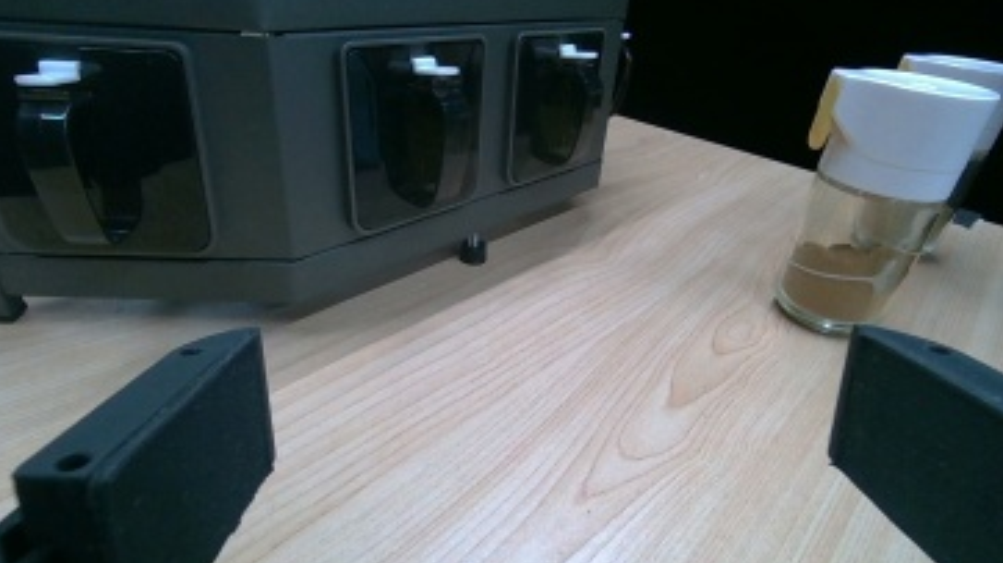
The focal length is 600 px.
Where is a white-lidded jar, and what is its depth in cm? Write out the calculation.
Position in the image: (899, 126)
Edge pixels: (818, 167), (932, 224)
Size in pixels = sqrt((932 - 818)**2 + (224 - 167)**2) = 127 px
Actual size ~ 5.3 cm
Distance from the camera = focal length * actual size / size in pixels = 600 * 5.3 / 127 = 25.0 cm
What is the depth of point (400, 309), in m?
0.28
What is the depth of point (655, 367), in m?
0.26
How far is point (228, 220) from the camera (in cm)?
22.3
